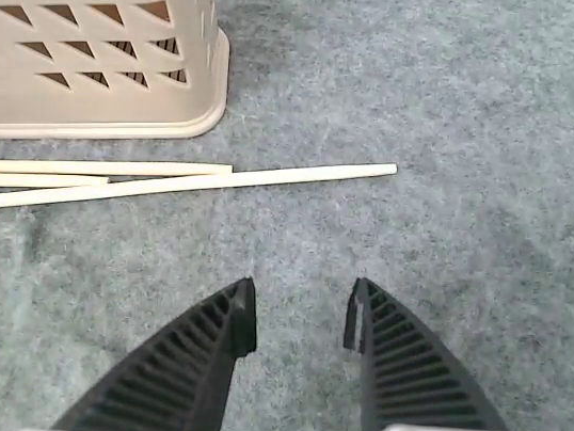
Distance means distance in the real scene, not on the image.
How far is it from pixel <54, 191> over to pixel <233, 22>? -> About 12.0 cm.
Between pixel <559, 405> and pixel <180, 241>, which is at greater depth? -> Pixel <180, 241>.
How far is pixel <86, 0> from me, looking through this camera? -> About 15.5 cm.
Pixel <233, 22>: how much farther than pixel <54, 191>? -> About 4.4 cm.
